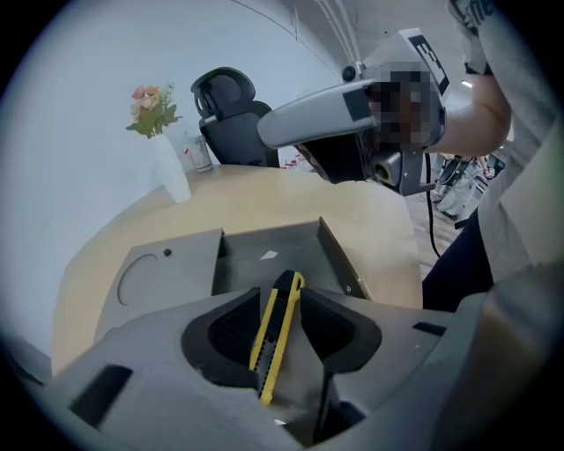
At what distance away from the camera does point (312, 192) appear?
32.7cm

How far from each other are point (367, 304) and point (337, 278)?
0.093 m

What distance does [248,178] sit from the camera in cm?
44.2

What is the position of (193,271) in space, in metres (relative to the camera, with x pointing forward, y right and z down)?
(0.124, -0.096, 0.054)

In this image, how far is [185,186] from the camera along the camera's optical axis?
356 millimetres

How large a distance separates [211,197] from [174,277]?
0.944 ft

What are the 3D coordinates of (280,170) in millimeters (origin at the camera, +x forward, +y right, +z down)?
(472, -5, -192)

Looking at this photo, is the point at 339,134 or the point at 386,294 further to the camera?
the point at 386,294

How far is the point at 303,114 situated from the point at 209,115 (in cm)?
58.2

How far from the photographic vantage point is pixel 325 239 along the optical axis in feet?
0.568

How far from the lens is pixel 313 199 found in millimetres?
301

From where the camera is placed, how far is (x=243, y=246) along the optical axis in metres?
0.186

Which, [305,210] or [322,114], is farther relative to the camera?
[305,210]

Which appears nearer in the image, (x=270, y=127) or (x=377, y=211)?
(x=270, y=127)

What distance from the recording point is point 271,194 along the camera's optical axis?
1.105 ft

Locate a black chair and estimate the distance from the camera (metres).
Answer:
(231, 115), 0.394 metres

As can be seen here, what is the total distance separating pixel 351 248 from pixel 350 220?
0.068 metres

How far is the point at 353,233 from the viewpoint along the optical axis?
0.209 m

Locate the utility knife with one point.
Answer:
(275, 339)
